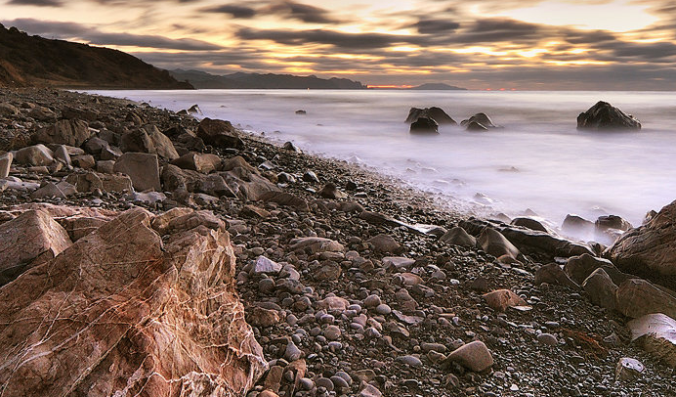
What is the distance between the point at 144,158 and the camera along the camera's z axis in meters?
7.34

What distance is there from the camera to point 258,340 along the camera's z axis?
3.43m

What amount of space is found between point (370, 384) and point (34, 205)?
254 cm

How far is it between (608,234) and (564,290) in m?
3.78

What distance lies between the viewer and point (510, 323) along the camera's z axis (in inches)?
162

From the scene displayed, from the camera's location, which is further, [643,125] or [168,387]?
[643,125]

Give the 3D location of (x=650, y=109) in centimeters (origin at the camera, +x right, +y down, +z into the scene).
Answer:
(2534, -724, 4014)

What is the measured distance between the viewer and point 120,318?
249cm

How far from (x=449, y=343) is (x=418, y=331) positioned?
25 centimetres

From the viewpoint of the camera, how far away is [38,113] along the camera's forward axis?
49.2ft

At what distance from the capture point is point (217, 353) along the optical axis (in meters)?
2.84

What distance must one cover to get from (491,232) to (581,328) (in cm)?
188

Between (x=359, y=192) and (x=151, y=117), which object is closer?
(x=359, y=192)

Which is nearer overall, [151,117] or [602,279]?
[602,279]

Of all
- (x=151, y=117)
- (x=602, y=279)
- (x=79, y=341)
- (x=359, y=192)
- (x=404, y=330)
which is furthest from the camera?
(x=151, y=117)

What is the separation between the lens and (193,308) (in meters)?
2.85

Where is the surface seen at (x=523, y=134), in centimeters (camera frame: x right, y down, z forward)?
(896, -308, 2484)

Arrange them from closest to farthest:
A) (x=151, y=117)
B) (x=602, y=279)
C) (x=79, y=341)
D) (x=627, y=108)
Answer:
(x=79, y=341)
(x=602, y=279)
(x=151, y=117)
(x=627, y=108)

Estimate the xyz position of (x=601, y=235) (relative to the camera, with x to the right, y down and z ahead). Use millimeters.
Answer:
(4108, 579, 7881)

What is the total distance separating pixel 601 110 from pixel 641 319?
2477 centimetres

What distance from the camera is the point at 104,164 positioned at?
7.57 meters

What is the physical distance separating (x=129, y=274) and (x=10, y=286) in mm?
506

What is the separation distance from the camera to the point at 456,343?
3712 millimetres
